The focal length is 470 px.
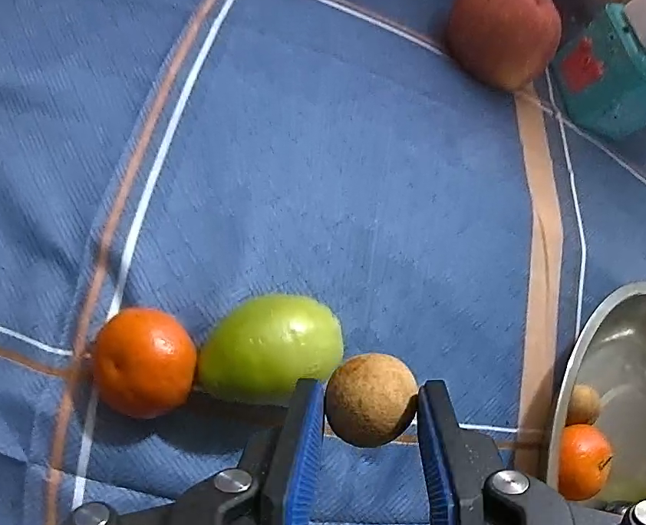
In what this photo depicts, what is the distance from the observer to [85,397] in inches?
5.71

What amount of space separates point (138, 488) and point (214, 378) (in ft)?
0.170

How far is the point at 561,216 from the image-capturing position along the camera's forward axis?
0.847 ft

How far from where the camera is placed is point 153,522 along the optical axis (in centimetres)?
7.0

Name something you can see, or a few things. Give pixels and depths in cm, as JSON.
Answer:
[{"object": "small round brown fruit", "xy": [370, 400], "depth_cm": 11.5}, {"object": "green mango", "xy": [273, 348], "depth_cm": 14.6}]

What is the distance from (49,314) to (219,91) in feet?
0.400

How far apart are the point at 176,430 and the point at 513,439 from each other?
15.5cm

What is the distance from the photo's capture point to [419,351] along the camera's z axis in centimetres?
20.0

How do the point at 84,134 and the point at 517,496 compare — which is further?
the point at 84,134

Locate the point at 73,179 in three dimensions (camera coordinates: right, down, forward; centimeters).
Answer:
(-10.2, -3.3, 17.0)

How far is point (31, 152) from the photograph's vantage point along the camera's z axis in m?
0.165

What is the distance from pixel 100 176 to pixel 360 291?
11.9 cm

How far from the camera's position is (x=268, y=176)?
20.0cm

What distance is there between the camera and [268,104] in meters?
0.211

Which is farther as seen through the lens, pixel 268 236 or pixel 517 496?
pixel 268 236

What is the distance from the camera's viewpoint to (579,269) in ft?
0.824

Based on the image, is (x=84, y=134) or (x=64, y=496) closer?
(x=64, y=496)

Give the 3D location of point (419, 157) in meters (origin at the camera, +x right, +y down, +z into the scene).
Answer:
(0.049, -0.054, 0.233)
